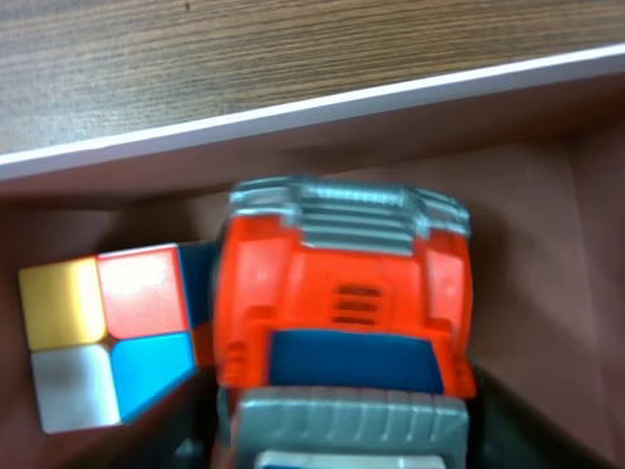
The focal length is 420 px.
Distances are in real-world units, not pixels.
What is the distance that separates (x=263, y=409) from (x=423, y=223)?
4.8 centimetres

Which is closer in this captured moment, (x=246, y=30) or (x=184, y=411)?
(x=184, y=411)

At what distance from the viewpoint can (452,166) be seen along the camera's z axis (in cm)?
16.2

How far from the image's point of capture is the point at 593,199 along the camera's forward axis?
0.473 feet

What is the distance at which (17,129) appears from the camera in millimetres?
188

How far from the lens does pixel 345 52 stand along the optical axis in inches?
6.68

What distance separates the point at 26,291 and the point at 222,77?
4.12 inches

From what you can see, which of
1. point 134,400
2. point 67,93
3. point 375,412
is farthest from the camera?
point 67,93

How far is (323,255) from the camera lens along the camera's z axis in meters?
0.08

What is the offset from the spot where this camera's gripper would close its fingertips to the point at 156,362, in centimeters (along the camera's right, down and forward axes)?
(-5.0, 0.3, 2.8)

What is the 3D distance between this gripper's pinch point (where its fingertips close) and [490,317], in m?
0.09

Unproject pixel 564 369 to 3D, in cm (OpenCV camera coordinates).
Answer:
(9.9, 5.3, 15.9)

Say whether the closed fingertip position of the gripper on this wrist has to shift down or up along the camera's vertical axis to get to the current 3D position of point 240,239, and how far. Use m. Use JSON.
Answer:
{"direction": "up", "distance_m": 0.033}

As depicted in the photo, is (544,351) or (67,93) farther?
(67,93)

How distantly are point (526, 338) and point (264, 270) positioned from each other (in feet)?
0.41

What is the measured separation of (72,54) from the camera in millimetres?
184

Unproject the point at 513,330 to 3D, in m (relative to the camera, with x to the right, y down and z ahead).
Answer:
(0.079, 0.038, 0.161)

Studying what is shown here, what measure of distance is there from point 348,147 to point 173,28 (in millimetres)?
107

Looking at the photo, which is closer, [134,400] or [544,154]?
[134,400]

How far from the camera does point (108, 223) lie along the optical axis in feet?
0.59

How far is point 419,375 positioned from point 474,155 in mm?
110

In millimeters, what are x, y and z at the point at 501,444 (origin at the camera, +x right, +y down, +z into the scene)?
(32, 35, 68)

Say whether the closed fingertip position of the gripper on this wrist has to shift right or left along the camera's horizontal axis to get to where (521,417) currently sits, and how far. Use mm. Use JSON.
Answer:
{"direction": "right", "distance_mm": 28}

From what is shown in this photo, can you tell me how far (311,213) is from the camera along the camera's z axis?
0.290ft

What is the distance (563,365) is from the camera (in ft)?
0.52

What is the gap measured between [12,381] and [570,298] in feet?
0.62

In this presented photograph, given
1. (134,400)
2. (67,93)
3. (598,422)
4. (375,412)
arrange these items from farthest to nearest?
(67,93) > (598,422) > (134,400) > (375,412)
